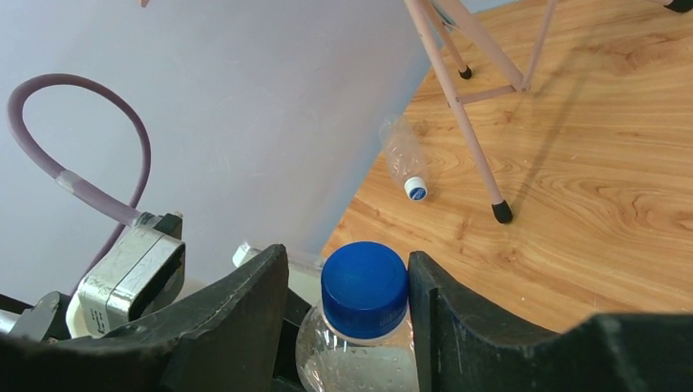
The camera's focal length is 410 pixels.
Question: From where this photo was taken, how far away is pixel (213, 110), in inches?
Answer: 28.5 in

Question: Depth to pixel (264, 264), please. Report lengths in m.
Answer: 0.124 m

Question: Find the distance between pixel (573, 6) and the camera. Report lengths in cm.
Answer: 59.0 cm

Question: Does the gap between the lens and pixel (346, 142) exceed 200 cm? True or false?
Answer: False

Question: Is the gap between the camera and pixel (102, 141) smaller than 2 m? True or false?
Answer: True

